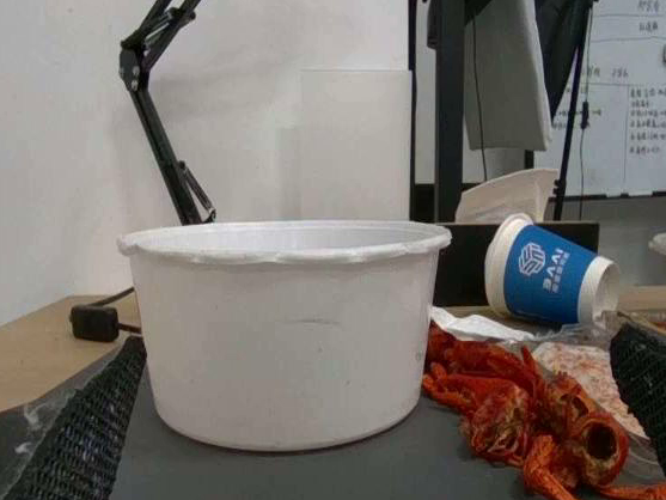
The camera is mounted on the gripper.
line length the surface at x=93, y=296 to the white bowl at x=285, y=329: 65.5 centimetres
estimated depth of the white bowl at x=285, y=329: 30.3 centimetres
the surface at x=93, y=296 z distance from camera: 86.7 centimetres
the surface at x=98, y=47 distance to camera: 79.9 centimetres
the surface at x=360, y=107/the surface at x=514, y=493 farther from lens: the surface at x=360, y=107
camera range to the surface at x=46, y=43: 79.9 centimetres
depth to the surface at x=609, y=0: 251.3 centimetres
